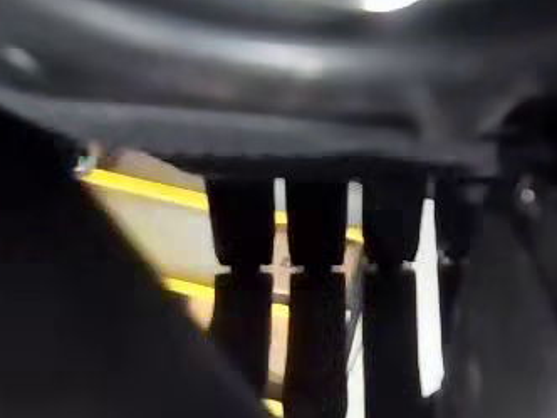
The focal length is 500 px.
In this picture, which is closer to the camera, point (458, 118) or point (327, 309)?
point (458, 118)

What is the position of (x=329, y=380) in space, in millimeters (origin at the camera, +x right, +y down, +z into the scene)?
(12, 41, 115)

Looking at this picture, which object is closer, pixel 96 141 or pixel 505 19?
pixel 505 19

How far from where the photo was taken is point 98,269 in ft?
0.220

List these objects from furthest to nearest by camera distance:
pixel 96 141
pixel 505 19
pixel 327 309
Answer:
pixel 327 309 > pixel 96 141 > pixel 505 19

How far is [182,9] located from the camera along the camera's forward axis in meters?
0.048

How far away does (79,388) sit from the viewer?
0.062 meters

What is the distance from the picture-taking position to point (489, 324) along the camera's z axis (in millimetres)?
54

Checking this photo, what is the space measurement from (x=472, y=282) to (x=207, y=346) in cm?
3.8

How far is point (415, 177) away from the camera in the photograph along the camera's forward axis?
9.8 cm

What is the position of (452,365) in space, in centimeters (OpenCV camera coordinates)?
(2.4, 2.2, 6.6)

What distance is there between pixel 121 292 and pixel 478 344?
0.046 meters

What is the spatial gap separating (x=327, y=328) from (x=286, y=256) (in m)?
0.028

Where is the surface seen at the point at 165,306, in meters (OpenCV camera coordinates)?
(-0.015, 0.013, 0.070)

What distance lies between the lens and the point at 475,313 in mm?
58

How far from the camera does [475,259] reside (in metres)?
0.059

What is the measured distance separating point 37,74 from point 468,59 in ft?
0.134

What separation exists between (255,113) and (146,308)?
3.2cm

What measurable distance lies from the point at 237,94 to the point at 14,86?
0.071 feet

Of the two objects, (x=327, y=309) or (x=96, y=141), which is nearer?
(x=96, y=141)

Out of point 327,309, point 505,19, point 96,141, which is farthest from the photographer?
point 327,309

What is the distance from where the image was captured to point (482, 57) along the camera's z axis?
0.147ft

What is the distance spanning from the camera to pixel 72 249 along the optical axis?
0.066m
